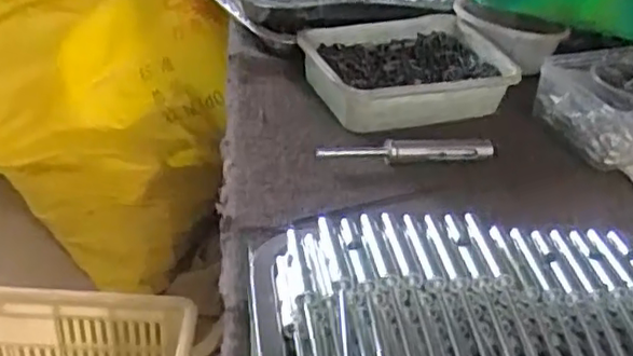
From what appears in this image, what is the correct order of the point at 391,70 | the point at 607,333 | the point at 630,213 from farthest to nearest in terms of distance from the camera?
1. the point at 391,70
2. the point at 630,213
3. the point at 607,333

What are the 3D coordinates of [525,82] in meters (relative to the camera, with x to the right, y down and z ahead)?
(0.206, -0.095, 0.662)

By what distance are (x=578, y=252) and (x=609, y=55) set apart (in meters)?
0.306

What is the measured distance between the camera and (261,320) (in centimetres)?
34.6

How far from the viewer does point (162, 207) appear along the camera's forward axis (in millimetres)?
1158

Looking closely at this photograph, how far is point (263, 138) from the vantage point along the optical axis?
54.1cm

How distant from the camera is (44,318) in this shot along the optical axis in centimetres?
82.6

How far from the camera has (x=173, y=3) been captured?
1136 mm

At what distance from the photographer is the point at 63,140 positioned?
1.085 m

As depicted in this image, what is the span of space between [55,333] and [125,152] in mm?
348

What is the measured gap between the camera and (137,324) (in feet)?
2.743

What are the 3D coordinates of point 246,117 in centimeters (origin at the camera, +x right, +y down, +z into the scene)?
(-5.9, -5.2, 56.3)

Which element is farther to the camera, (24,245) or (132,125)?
(24,245)

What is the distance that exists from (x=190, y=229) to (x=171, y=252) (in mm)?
52

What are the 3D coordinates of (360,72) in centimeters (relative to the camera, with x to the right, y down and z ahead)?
(4.0, -9.6, 61.0)

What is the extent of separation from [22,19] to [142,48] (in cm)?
19.7

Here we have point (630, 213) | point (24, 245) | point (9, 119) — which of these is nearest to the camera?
point (630, 213)

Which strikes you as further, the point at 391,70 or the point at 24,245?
the point at 24,245

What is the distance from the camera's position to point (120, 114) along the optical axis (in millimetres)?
1151

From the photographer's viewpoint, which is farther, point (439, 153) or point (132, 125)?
point (132, 125)

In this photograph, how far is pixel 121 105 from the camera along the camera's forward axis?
1.151m

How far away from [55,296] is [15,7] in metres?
0.487

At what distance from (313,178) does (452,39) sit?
0.256 meters
